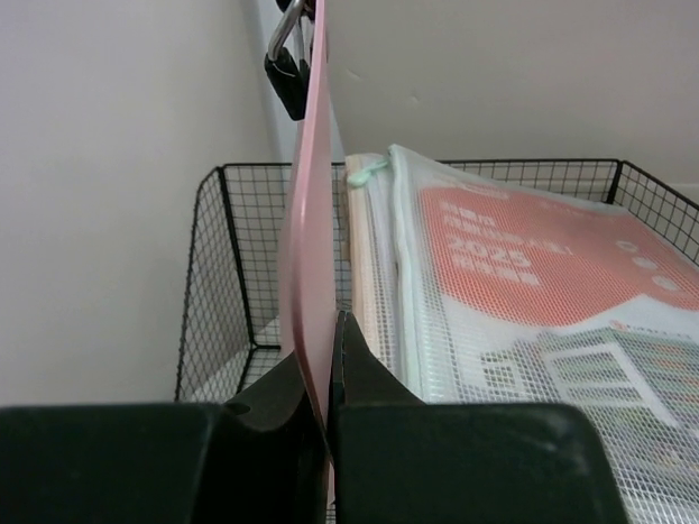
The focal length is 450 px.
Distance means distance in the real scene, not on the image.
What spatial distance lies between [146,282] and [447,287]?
1.148 feet

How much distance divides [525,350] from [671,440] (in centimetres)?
6.7

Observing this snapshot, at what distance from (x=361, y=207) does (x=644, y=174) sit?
10.66 inches

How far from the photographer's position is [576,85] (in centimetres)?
42.8

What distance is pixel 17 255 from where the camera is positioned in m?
0.354

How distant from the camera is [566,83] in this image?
432 millimetres

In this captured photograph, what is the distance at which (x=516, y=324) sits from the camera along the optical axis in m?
0.229

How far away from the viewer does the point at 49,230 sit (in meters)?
0.373

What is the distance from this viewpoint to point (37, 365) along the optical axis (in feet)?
1.250

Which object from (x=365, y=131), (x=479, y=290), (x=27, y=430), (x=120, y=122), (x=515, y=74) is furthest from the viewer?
(x=365, y=131)

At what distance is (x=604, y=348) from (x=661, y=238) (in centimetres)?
19.6

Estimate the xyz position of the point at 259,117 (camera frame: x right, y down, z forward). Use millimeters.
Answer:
(-118, -191, 585)

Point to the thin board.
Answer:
(310,218)

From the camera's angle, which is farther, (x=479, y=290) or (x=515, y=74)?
(x=515, y=74)

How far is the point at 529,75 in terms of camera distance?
449 mm

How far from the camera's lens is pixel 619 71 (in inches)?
15.80

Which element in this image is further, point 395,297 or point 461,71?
point 461,71

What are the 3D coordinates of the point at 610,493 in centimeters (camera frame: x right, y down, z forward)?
(1.8, 1.6, 2.9)
